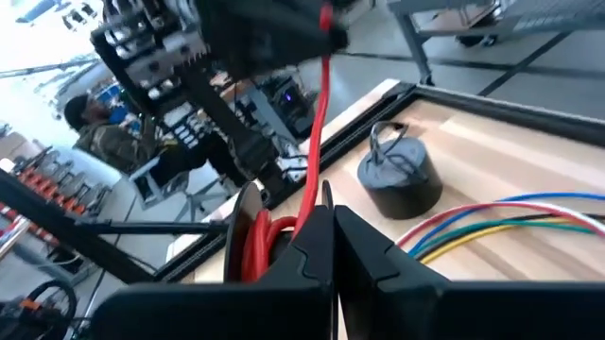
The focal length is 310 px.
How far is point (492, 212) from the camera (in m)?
0.379
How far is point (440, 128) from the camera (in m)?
0.559
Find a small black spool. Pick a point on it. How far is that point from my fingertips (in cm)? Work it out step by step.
Where the fingertips would meet: at (330, 219), depth ≈ 10.9 cm
Small black spool: at (398, 176), depth ≈ 41.3 cm
Forward = object depth − fingertip depth = 41.3 − 10.9 = 30.4 cm
Right of the fingertips ≈ 12.1 cm
Down from the fingertips ≈ -0.7 cm
Total distance = √(forward² + right² + down²) = √(30.4² + 12.1² + (-0.7)²) = 32.7 cm
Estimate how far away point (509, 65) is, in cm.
189.7
